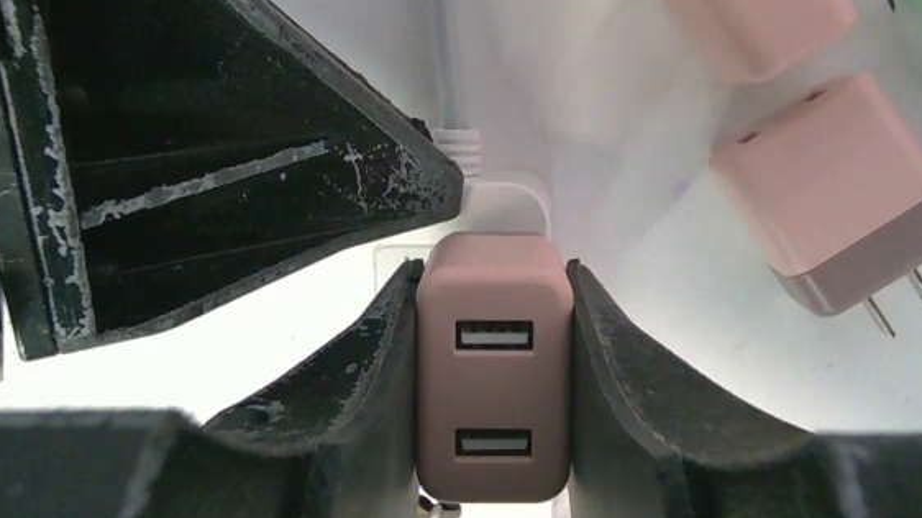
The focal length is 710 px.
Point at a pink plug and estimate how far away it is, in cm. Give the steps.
Position in the image: (496, 299)
Endpoints: (495, 235), (495, 502)
Apparent span = 502 - 235 = 267 px
True span ~ 4.4 cm
Depth = focal length * true span / apparent span = 710 * 4.4 / 267 = 11.7 cm
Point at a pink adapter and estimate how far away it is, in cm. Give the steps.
Position in the image: (829, 172)
Endpoints: (789, 107), (890, 281)
Apparent span = sqrt((890 - 789)**2 + (281 - 107)**2) = 201 px
True span ~ 4.4 cm
Depth = focal length * true span / apparent span = 710 * 4.4 / 201 = 15.5 cm
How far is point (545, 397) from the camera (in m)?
0.108
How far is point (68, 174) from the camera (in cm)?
9.5
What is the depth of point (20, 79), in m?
0.087
